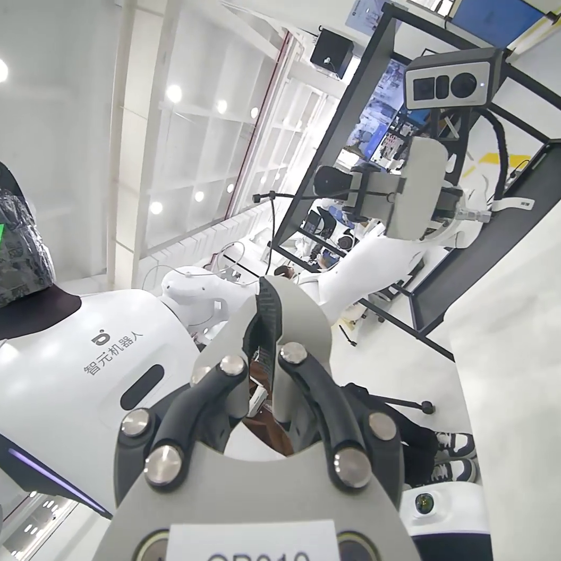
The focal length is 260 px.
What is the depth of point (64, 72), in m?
2.284
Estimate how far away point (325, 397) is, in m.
0.066
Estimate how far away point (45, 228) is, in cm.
289.0
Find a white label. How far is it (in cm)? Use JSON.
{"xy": [283, 540], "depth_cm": 4.7}
